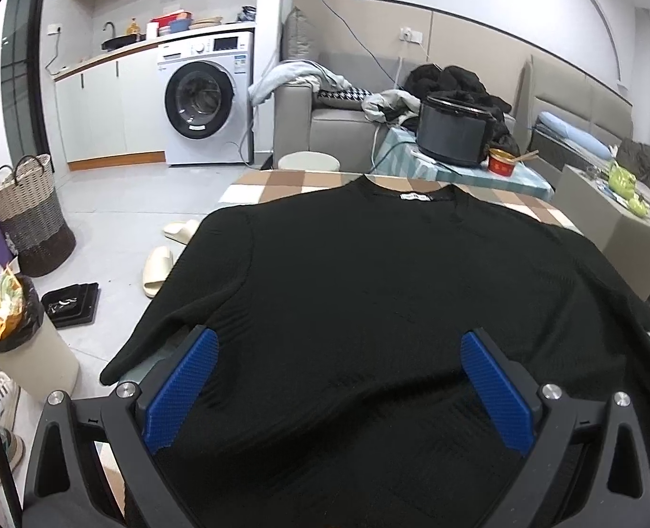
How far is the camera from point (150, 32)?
4.511ft

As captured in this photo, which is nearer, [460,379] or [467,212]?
[460,379]

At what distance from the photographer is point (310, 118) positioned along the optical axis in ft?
4.864

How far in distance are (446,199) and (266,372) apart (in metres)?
0.481

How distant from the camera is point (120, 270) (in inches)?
43.02

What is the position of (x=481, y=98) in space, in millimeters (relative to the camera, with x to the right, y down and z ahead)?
(787, -832, 1150)

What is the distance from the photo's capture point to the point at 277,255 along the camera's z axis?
34.6 cm

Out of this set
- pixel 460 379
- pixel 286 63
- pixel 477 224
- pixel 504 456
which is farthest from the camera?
pixel 286 63

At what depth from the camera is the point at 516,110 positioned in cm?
215.8

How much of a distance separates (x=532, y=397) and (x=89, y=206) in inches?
89.35

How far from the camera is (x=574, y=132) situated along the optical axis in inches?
64.66

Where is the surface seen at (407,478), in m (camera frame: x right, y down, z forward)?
(0.057, 0.157, 0.163)

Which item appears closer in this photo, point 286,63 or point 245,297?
point 245,297

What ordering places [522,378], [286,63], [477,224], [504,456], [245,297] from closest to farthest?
[522,378]
[504,456]
[245,297]
[477,224]
[286,63]

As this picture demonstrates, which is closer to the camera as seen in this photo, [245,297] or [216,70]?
[245,297]

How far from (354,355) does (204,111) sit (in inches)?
78.19

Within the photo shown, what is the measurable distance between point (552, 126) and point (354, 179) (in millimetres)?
2584

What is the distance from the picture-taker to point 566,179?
74.1 cm

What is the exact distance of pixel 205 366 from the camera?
10.5 centimetres

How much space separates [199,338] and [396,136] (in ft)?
4.603

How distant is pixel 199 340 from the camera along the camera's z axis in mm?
104

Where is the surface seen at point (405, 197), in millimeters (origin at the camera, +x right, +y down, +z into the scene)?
(151, -125, 522)

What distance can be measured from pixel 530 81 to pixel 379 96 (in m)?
1.855
